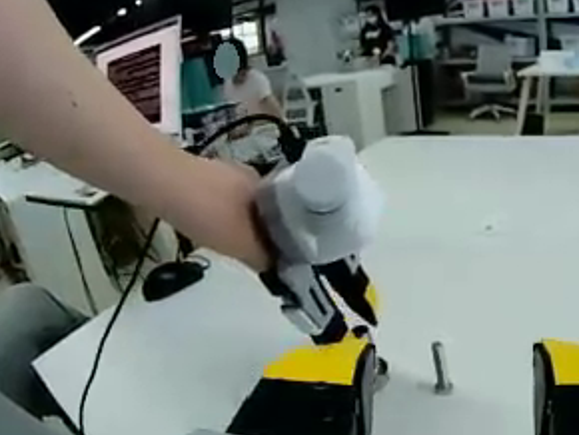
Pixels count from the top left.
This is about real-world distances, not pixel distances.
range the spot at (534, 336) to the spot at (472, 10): 589.1 cm.
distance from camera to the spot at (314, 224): 26.0 cm.
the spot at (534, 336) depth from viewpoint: 37.7 cm.
